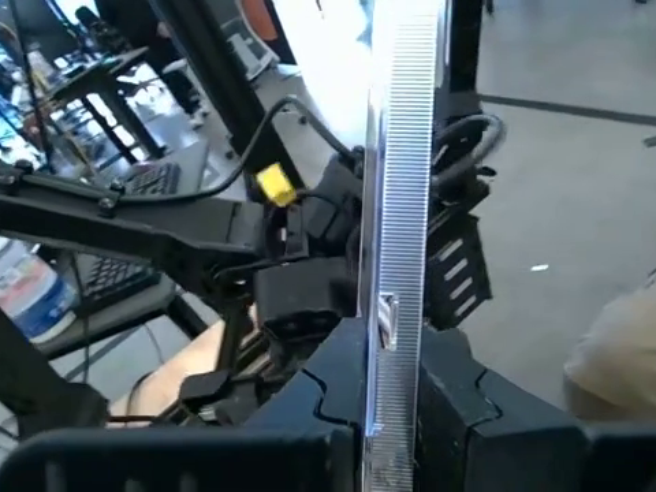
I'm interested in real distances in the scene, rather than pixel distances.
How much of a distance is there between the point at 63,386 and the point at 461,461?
0.517 metres

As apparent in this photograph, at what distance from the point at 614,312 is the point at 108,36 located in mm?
3219

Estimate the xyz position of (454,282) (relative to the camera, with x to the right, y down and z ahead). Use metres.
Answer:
(0.194, 0.056, 0.677)

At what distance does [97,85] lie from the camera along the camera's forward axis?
2.695 metres

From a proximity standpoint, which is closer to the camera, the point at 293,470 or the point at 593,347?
the point at 293,470

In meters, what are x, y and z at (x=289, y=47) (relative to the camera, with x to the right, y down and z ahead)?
(-0.327, -1.677, 3.748)

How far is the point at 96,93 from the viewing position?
8.952 ft

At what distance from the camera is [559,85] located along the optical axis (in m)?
2.354

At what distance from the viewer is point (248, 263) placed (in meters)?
0.312

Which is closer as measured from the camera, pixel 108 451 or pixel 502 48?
pixel 108 451

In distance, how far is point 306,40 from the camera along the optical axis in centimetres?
388.0

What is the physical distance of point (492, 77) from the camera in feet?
8.867

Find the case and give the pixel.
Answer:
[405, 178]

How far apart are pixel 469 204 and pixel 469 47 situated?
0.243 metres

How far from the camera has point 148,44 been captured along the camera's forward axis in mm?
2912

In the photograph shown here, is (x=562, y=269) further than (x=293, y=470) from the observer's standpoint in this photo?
Yes

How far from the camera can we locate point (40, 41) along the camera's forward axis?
267.4 cm

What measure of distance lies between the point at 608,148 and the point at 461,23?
5.800ft
